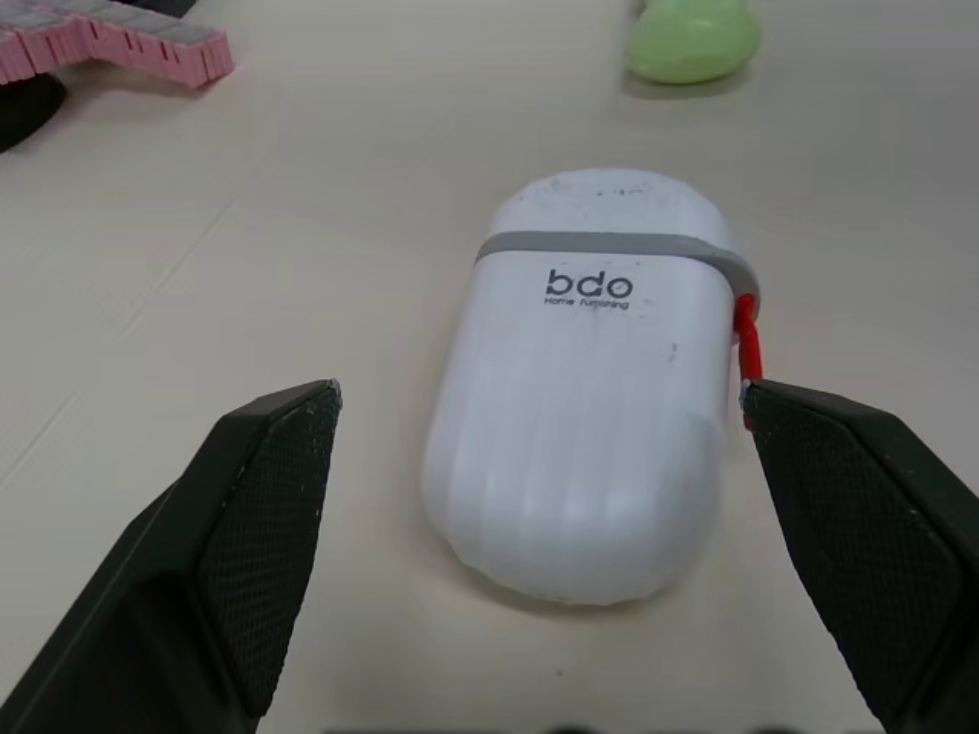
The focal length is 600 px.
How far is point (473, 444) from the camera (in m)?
0.125
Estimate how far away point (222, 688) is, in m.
0.063
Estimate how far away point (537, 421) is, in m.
0.125
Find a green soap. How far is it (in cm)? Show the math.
Pixel: (689, 42)
Opposite edges: (629, 42), (759, 42)
Size in the image = 759 − 629 = 130 px
True size ≈ 5.2 cm
Depth = focal length × true size / size in the image = 600 × 5.2 / 130 = 24.0 cm
